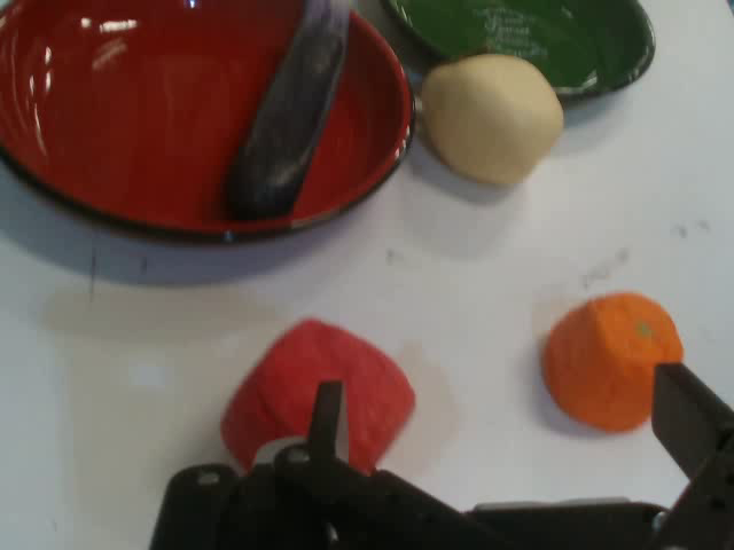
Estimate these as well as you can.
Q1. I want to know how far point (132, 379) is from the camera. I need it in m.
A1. It's roughly 0.32 metres from the lens.

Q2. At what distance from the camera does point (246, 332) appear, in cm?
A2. It's roughly 35 centimetres from the lens.

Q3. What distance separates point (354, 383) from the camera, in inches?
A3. It's 11 inches away.

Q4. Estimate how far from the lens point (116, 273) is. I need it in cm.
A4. Around 35 centimetres.

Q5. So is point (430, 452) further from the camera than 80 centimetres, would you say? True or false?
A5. false

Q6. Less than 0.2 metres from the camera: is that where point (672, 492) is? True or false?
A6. false

